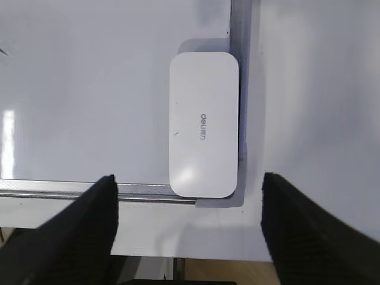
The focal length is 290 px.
<question>What forward advance puts the fingertips level with the eraser at (204, 125)?</question>
<answer>~0.135 meters</answer>
<question>Is the gripper pointing at the eraser at (204, 125) tightly enough, meaning within 0.013 meters?</question>
<answer>no</answer>
